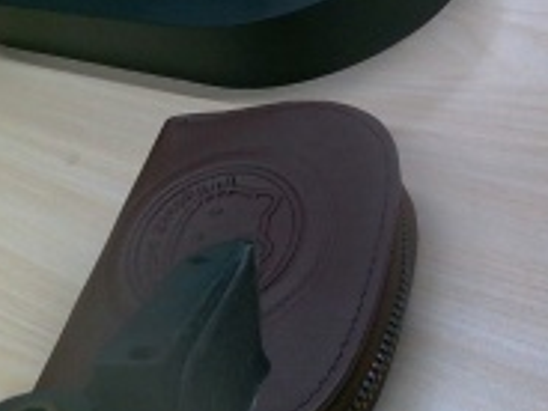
Is point (x=501, y=364) less than 7 cm out from the lens?
Answer: nope
Less than 27 cm between the lens and point (x=16, y=385)?
Answer: yep
Which is the more distant of point (x=317, y=215) and point (x=75, y=204)?
Answer: point (x=75, y=204)
quick check: point (x=525, y=266) or point (x=260, y=69) closer to cam?
Answer: point (x=525, y=266)
Where along the depth axis is point (x=531, y=290), counting from the camera, in cm? A rough figure will do.
Answer: 16 cm
Please give distance of point (x=260, y=69) from point (x=525, y=266). I need it in cm. A rough figure will do.
Answer: 13 cm
dist point (x=16, y=385) to point (x=531, y=290), in cm? A rough figure will do.
Answer: 15 cm
Between point (x=501, y=364) and point (x=75, y=204), what's the distance, in cm? A rough figure will do.
Answer: 17 cm
